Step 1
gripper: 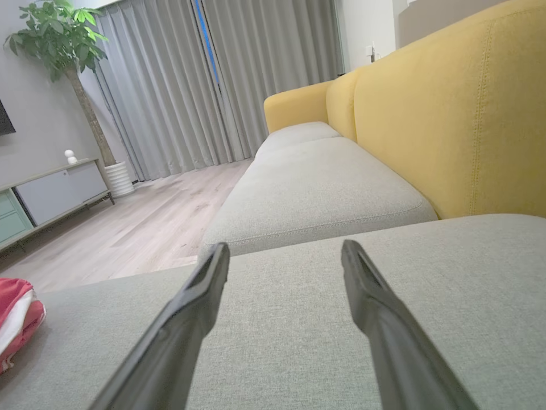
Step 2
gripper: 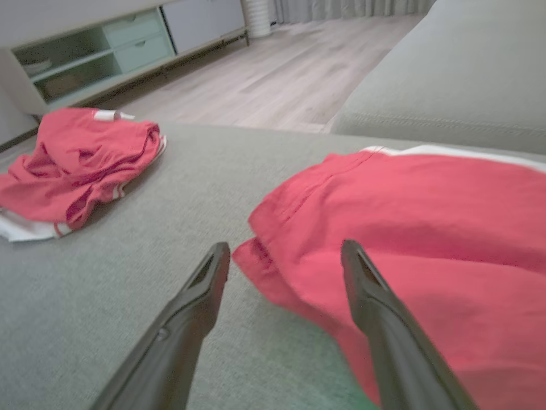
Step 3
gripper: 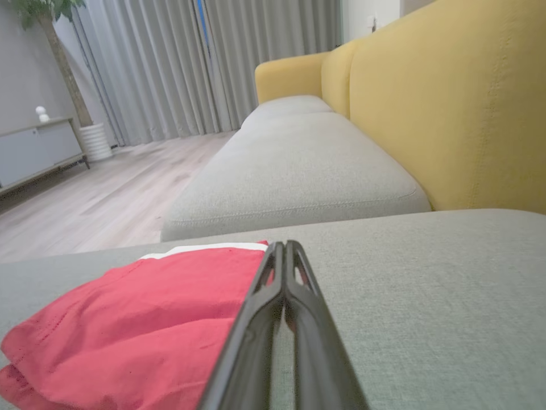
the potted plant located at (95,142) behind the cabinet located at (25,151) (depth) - 0.78 meters
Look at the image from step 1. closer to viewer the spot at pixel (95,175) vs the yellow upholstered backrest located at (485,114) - the yellow upholstered backrest located at (485,114)
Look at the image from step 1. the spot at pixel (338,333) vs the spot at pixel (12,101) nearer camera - the spot at pixel (338,333)
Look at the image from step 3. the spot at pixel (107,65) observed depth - 3.36 meters
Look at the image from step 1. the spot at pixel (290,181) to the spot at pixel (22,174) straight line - 2.64 meters
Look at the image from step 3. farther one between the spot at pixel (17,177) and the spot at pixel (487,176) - the spot at pixel (17,177)
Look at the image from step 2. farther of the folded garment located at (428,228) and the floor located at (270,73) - the floor
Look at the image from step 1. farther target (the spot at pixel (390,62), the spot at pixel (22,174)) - the spot at pixel (22,174)
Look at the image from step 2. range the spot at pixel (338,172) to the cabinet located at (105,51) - 2.15 meters
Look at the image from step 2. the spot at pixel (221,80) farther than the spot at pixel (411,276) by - 1.95 meters
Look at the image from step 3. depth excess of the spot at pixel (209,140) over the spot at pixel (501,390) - 2.99 meters
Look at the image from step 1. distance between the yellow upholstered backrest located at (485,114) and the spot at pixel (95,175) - 3.07 meters
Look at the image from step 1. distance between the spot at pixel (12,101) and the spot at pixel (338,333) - 3.29 meters
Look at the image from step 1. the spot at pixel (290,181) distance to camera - 0.84 meters
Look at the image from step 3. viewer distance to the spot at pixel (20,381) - 0.16 meters
